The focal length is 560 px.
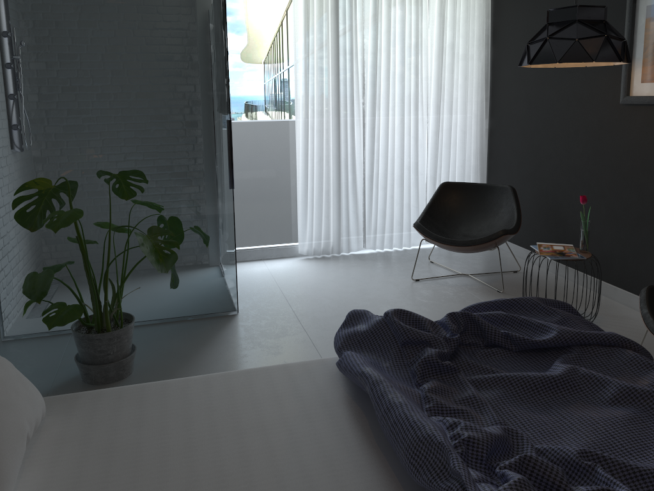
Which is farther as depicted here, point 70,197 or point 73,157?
point 73,157

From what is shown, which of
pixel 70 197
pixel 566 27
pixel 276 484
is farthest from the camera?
pixel 566 27

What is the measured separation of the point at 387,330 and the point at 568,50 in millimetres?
1996

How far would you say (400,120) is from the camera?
4944 millimetres

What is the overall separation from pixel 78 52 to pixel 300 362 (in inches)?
88.7

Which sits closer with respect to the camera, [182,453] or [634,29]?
[182,453]

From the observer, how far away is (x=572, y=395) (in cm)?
170

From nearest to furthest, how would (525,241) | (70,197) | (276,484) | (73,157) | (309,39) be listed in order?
(276,484) → (70,197) → (73,157) → (309,39) → (525,241)

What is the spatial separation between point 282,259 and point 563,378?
3475 mm

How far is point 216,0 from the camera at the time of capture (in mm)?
3265

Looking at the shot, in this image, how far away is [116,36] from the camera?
10.4 feet

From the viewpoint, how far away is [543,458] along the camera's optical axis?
4.28 feet

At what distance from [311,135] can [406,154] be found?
0.91 metres

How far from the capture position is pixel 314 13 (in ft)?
14.9

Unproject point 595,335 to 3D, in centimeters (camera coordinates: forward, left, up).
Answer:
(187, -88, -29)

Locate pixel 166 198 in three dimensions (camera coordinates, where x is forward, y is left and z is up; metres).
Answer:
(3.48, 0.99, 0.29)

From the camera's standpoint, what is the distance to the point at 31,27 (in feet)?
9.99

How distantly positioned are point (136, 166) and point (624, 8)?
10.7 feet

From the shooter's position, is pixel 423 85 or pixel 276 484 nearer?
pixel 276 484

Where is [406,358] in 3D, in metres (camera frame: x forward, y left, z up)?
(1.88, -0.26, -0.37)

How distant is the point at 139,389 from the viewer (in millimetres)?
1964

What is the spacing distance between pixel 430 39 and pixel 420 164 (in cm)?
111

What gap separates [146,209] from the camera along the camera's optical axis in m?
3.46
